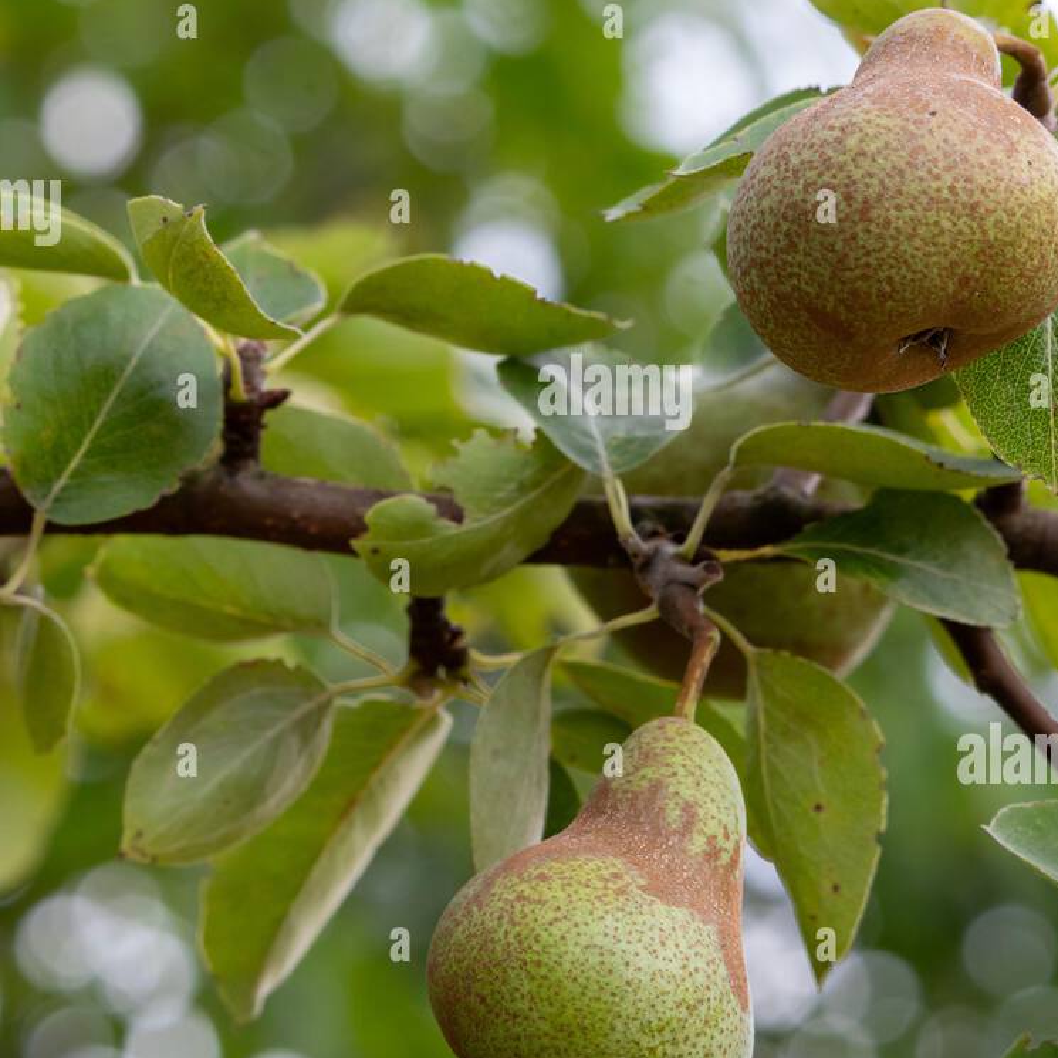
> Distance of the pear at pixel [608, 960] from the lens, in centimeters?
54.5 cm
> Check whether the distance from the camera to the leaf at pixel [317, 848] is below 37 cm. Answer yes or no.
no
> dist the pear at pixel [608, 960] to the leaf at pixel [317, 848], in centimeters?
18.4 cm
